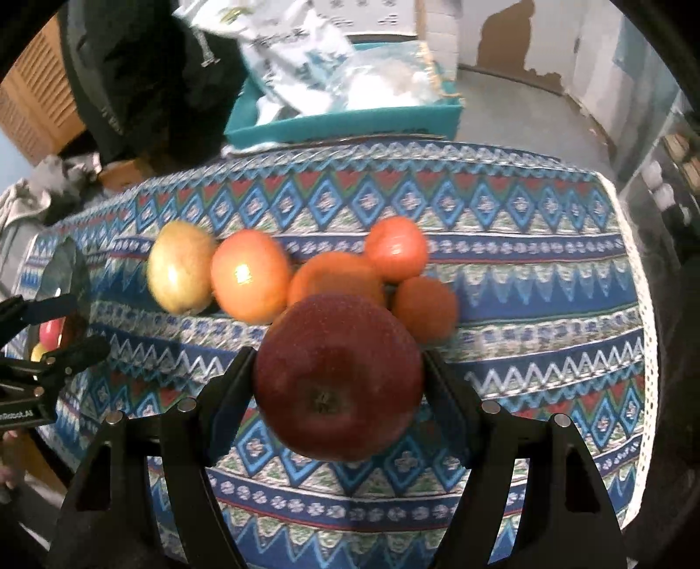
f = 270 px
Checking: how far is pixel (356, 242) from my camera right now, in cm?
Around 22 cm.
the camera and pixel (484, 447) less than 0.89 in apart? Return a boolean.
False
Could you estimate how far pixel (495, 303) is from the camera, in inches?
Pixel (495, 303) sits about 7 in away.
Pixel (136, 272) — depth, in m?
Roughly 0.23 m from the viewpoint.
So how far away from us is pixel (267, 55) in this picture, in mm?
Depth: 297 mm.
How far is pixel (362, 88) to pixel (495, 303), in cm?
Estimated: 34 cm.
